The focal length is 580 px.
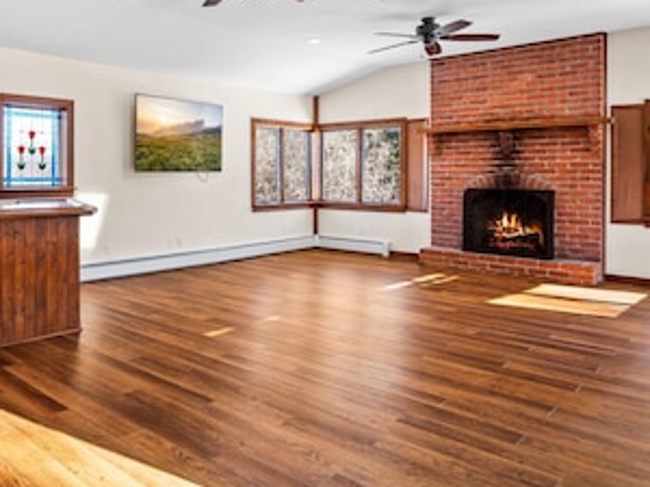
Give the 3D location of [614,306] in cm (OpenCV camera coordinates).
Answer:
(258, 51, 626)

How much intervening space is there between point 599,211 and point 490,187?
3.91ft

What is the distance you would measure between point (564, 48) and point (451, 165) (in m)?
1.93

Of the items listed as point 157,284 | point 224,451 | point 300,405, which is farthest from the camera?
point 157,284

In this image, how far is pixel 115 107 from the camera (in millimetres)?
6189

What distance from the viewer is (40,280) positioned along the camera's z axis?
4.03m

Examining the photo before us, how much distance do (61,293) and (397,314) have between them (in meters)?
2.89

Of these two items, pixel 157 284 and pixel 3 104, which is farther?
pixel 157 284

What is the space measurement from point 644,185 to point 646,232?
20.7 inches

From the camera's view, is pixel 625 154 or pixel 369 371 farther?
pixel 625 154

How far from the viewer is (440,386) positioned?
3778 millimetres

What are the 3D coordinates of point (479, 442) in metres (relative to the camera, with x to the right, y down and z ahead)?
(0.67, 0.90, 3.08)

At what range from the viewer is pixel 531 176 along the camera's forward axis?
7815 mm

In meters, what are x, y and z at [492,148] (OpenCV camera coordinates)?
(2.07, -1.29, 7.99)

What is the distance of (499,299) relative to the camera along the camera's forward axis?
6297mm

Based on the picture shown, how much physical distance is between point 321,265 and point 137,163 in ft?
9.50

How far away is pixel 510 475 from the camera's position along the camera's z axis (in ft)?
9.19

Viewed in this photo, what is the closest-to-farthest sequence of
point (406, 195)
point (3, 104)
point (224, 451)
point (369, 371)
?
point (224, 451) → point (369, 371) → point (3, 104) → point (406, 195)

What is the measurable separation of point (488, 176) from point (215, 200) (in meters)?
3.57

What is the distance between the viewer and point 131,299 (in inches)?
215

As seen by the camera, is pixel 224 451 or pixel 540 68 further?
pixel 540 68

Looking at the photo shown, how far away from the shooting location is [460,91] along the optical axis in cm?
809

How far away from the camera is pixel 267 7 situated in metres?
5.26
